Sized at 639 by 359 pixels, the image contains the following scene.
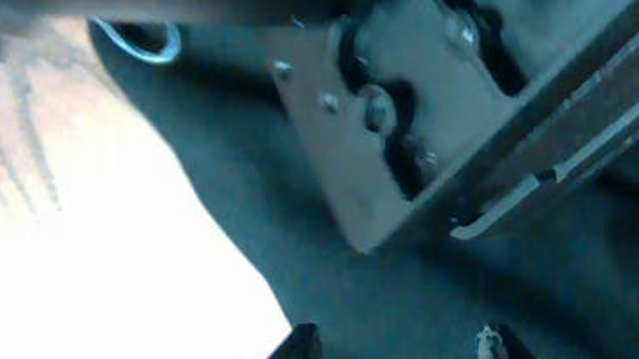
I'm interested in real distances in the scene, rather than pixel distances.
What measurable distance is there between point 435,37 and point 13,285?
28.0cm

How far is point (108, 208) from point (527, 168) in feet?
0.71

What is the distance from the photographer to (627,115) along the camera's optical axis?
65 mm

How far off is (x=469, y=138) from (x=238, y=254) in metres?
0.17

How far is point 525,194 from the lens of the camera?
0.239 feet

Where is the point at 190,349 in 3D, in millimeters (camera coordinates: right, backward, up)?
(-51, -243, -69)

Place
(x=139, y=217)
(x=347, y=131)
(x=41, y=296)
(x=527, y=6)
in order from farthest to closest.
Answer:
(x=41, y=296)
(x=139, y=217)
(x=347, y=131)
(x=527, y=6)

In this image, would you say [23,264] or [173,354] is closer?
[173,354]

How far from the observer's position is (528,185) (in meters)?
0.07

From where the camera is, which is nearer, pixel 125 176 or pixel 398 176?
pixel 398 176

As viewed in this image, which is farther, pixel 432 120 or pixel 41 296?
pixel 41 296

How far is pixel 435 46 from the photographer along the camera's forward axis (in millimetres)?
62

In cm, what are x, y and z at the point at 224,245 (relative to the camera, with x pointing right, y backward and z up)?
(-3.5, -22.9, -2.5)

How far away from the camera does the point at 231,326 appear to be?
0.23m

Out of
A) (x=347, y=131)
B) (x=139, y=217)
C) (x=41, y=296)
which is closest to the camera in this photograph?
(x=347, y=131)

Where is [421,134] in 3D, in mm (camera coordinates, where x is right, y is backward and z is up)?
(12, -67, 5)

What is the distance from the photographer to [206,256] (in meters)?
0.23

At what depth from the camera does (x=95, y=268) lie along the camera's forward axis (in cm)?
26.2

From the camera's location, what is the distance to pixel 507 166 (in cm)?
6.7

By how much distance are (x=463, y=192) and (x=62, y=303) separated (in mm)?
249

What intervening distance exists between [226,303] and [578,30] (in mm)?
202

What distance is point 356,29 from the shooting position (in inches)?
2.81

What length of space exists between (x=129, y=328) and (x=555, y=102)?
236 mm
